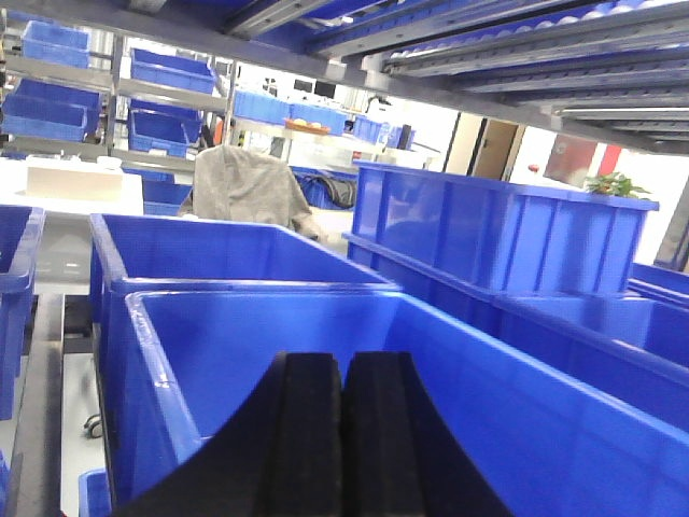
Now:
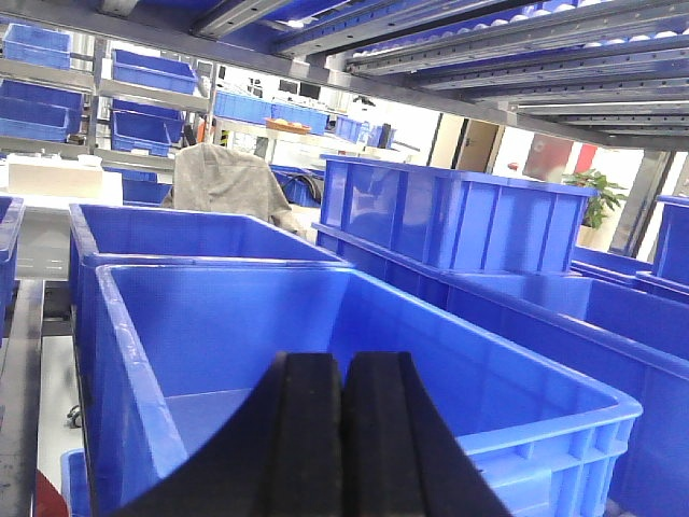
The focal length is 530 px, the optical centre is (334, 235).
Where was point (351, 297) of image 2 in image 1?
[400, 326]
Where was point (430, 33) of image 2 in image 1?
[484, 32]
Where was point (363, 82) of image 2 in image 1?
[401, 84]
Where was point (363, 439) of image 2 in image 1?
on the gripper
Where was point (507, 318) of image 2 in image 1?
[576, 351]
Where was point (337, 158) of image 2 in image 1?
[371, 166]
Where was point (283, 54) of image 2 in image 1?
[320, 54]
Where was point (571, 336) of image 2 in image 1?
[657, 378]
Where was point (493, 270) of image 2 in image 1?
[548, 292]
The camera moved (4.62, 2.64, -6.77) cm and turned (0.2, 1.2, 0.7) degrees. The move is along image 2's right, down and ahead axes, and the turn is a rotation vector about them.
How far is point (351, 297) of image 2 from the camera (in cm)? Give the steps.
In image 1: (400, 326)
Lens distortion: small
Without the rotation = (400, 326) rotated by (-0.2, -1.2, -0.7) degrees = (390, 327)
Parallax in x = 390 − 351 = 39 px
Pixels from centre = 390 − 334 = 56 px
Depth = (focal length × move right − pixels from centre × move ahead) ÷ parallax = (530 × 4.62 − 56 × (-6.77)) ÷ 39 = (2448.6 − (-379.12)) ÷ 39 = 2827.72 ÷ 39 = 72.5 cm
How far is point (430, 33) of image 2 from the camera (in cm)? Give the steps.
In image 1: (484, 32)
Lens distortion: small
Without the rotation = (484, 32) rotated by (-0.2, -1.2, -0.7) degrees = (469, 34)
Parallax in x = 469 − 430 = 39 px
Pixels from centre = 469 − 334 = 135 px
Depth = (focal length × move right − pixels from centre × move ahead) ÷ parallax = (530 × 4.62 − 135 × (-6.77)) ÷ 39 = (2448.6 − (-913.95)) ÷ 39 = 3362.55 ÷ 39 = 86.2 cm
